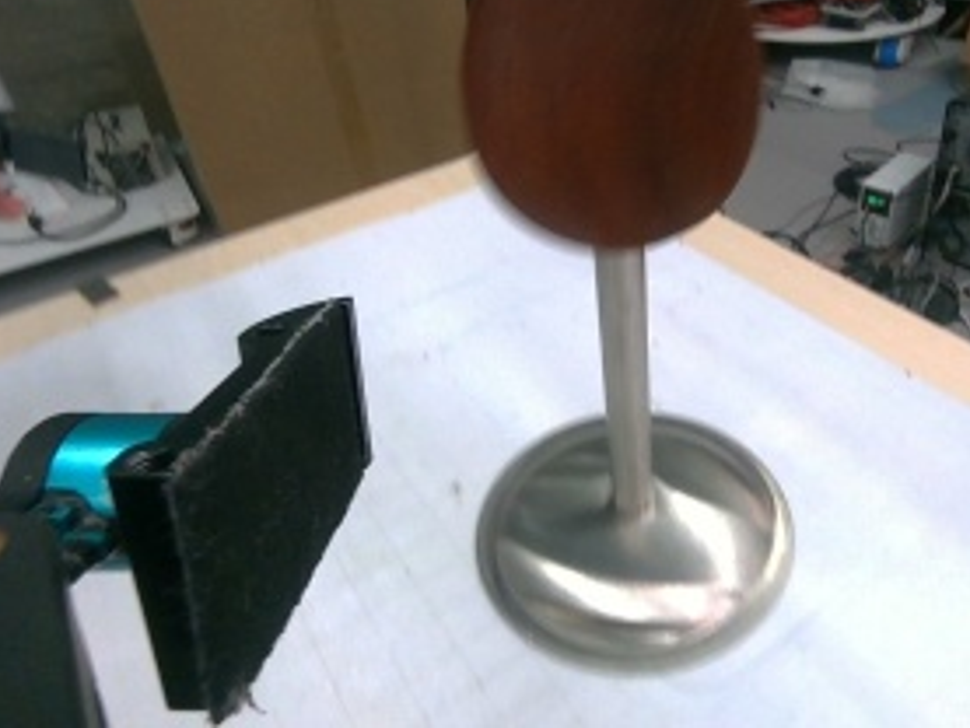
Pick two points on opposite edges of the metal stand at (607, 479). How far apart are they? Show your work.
True span: about 12.9 cm
Opposite edges: (479, 554), (697, 428)
Span in pixels = sqrt((697 - 479)^2 + (554 - 428)^2) = 252 px
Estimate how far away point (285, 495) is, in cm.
7.8
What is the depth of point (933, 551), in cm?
33.9
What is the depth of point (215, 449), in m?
0.07
